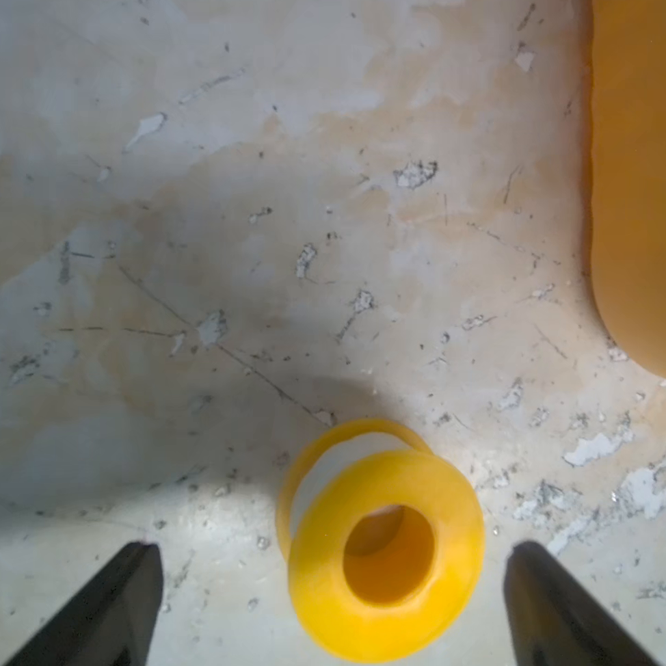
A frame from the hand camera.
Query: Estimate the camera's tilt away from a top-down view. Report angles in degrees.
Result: 14 degrees
